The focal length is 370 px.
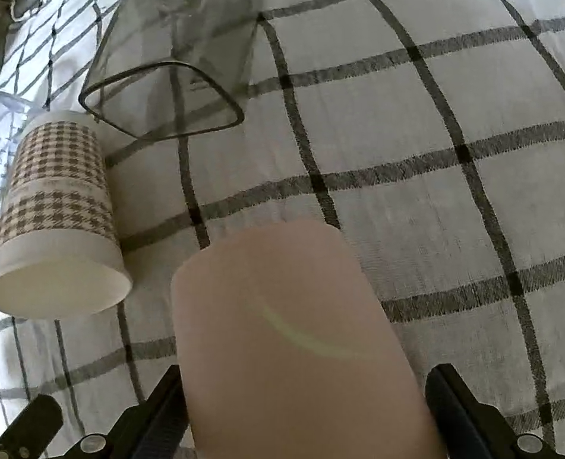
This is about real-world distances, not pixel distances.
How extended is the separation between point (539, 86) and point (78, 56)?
0.997ft

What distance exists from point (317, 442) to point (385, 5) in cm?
18.2

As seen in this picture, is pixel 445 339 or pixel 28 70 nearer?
pixel 445 339

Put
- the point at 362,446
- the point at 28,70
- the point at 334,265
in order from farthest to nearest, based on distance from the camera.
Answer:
1. the point at 28,70
2. the point at 334,265
3. the point at 362,446

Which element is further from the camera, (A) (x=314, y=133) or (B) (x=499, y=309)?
(A) (x=314, y=133)

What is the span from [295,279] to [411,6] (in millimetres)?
145

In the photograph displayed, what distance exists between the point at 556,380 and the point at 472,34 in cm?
14.9

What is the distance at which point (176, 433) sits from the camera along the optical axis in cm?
8.9

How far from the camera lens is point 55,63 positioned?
249 millimetres

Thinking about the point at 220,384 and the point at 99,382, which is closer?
the point at 220,384

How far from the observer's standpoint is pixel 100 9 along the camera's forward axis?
0.797ft

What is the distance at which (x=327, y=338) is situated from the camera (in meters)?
0.085

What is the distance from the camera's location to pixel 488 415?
0.232ft

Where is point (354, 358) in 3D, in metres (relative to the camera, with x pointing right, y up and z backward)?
(0.017, -0.031, -0.083)

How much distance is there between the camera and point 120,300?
0.168m

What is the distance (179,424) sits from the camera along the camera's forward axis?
92mm

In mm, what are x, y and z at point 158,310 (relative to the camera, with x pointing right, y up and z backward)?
(-57, -36, -159)

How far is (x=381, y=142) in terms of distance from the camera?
137 millimetres

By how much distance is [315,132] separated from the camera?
0.486ft

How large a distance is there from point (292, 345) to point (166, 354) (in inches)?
3.72

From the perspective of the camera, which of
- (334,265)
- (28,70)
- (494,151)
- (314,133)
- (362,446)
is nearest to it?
(362,446)

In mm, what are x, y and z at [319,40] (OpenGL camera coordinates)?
(16, 91, -157)

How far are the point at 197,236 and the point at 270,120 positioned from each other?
0.196 feet
